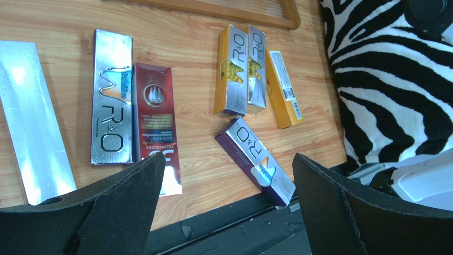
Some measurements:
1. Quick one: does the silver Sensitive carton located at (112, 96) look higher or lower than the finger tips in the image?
The silver Sensitive carton located at (112, 96) is higher in the image.
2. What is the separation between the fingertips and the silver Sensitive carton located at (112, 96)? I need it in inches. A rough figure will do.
9 inches, roughly.
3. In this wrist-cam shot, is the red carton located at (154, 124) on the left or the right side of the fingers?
Left.
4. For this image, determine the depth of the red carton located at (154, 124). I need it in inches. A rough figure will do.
I'd say 13 inches.
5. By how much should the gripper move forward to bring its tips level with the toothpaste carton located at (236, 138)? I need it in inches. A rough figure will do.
About 6 inches.
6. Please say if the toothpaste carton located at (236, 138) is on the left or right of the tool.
Should be right.
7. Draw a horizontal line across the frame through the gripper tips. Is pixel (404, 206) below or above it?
In the frame, pixel (404, 206) is below the gripper tips.
